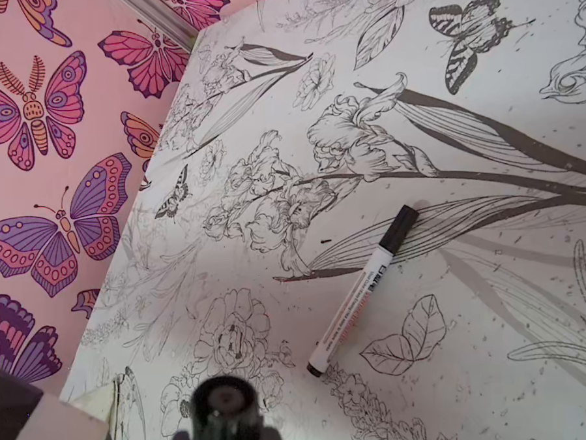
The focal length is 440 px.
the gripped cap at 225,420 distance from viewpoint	76 mm
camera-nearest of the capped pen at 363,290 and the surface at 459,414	The surface at 459,414
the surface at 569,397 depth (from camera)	251 mm
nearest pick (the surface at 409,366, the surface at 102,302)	The surface at 409,366
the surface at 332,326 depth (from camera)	343 mm
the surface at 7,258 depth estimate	651 mm
